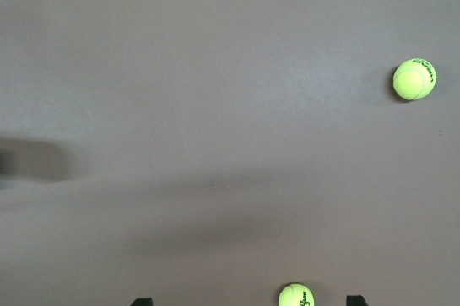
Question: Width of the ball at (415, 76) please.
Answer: 2.5 inches.

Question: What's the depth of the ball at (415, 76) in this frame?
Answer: 20.4 inches.

